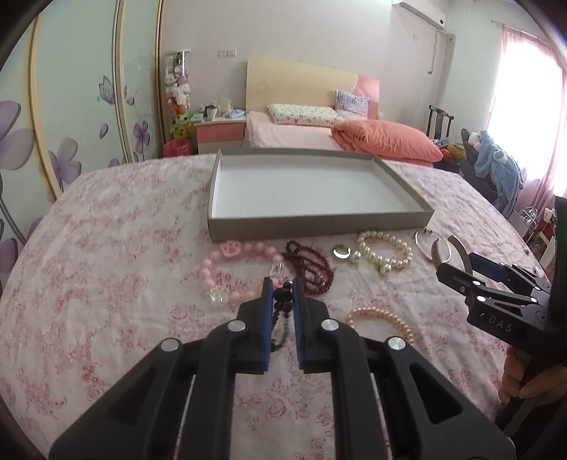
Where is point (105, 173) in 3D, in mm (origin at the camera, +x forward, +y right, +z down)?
(359, -400, -130)

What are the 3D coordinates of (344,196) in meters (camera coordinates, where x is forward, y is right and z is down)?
(0.339, 0.100, -0.056)

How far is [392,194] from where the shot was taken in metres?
0.366

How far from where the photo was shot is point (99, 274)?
0.182m

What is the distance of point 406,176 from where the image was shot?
448mm

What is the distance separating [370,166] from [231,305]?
40.3 cm

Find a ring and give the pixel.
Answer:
[341,252]

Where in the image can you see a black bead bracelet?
(282, 299)

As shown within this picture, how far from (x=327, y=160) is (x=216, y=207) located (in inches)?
9.88

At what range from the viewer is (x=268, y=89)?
179.7 centimetres

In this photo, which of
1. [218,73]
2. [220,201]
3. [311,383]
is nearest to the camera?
[311,383]

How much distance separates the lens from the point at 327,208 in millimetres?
309

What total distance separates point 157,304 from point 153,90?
217.3 centimetres

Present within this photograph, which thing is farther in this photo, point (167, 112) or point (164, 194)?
point (167, 112)

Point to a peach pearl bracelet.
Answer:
(384, 316)

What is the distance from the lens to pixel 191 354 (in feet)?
0.201

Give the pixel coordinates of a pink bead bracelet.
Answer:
(230,272)

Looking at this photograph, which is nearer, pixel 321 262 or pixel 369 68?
pixel 321 262

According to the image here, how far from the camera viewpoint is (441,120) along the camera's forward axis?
1.872m

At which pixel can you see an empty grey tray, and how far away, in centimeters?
[319,225], 24.9 centimeters

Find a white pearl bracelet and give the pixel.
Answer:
(386, 253)

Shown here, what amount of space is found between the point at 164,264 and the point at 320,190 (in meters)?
0.254

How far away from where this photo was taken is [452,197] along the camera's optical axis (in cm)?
41.1
